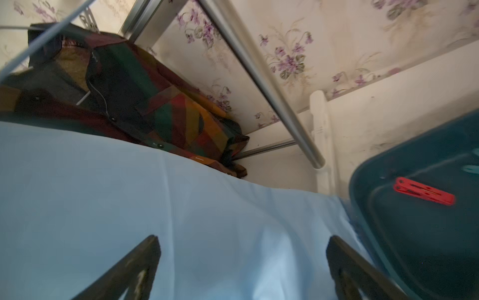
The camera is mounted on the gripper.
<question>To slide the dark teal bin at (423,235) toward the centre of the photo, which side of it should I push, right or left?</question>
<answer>right</answer>
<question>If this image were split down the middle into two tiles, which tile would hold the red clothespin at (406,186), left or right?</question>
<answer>right</answer>
